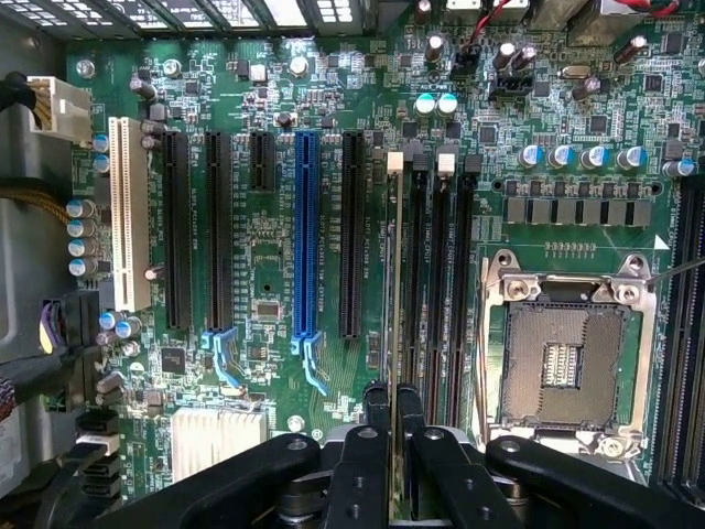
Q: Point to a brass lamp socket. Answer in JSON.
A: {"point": null}
Q: What's the z-distance of the motherboard at (264, 258) from the camera? Use cm. No need to be exact. Answer in JSON.
A: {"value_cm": 20}
Q: is the spot at pixel (386, 233) closer than 40 cm to the camera
Answer in JSON.
A: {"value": true}
